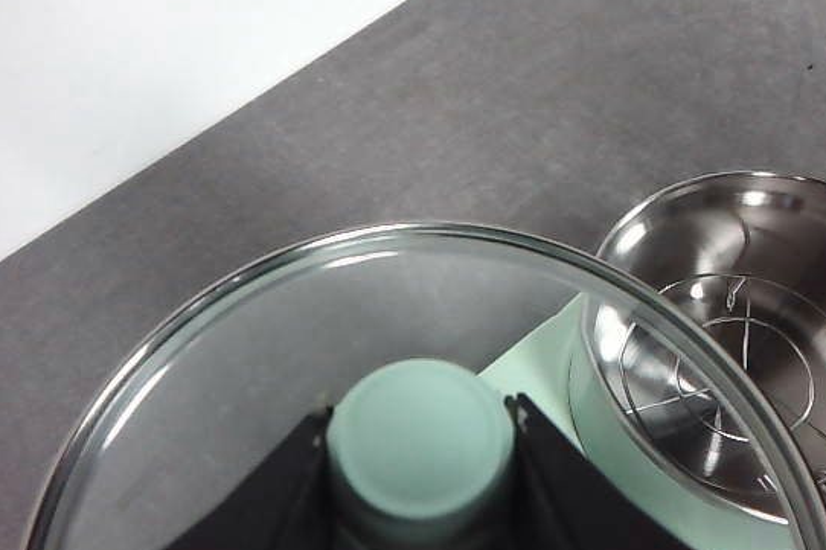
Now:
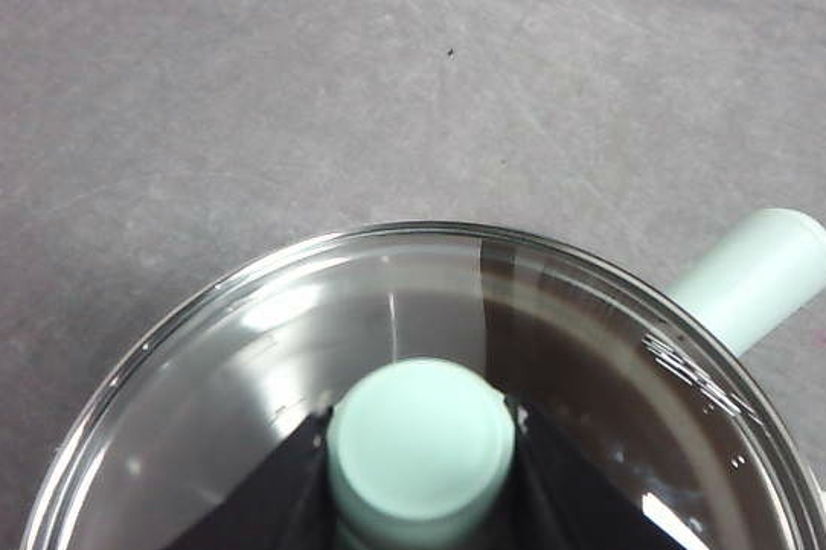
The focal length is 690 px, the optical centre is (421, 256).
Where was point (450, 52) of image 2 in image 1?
[810, 67]
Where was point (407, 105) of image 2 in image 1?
[764, 101]
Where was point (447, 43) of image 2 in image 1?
[809, 59]
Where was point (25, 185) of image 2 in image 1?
[480, 97]
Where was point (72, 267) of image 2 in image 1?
[504, 157]
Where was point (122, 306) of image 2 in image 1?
[533, 190]
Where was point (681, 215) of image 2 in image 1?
out of view
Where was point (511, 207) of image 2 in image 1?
out of view
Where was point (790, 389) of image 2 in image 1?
out of view
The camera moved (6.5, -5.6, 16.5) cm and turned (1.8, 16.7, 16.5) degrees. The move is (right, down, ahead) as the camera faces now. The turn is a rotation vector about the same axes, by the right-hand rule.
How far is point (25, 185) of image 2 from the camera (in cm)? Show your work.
Same point in image 1: (480, 97)
Lens distortion: small
Corrected for the turn = (480, 97) rotated by (-1.8, -16.7, -16.5) degrees = (234, 134)
Disparity in x = 234 - 25 = 209 px
Pixels from centre = 234 - 421 = -187 px
Depth = (focal length * move right - pixels from centre * move ahead) / disparity = (690 * 6.5 - (-187) * 16.5) / 209 = (4485 - (-3085.5)) / 209 = 7570.5 / 209 = 36.2 cm
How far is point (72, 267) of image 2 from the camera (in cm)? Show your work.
Same point in image 1: (504, 157)
Lens distortion: small
Corrected for the turn = (504, 157) rotated by (-1.8, -16.7, -16.5) degrees = (275, 187)
Disparity in x = 275 - 72 = 203 px
Pixels from centre = 275 - 421 = -146 px
Depth = (focal length * move right - pixels from centre * move ahead) / disparity = (690 * 6.5 - (-146) * 16.5) / 203 = (4485 - (-2409)) / 203 = 6894 / 203 = 34.0 cm
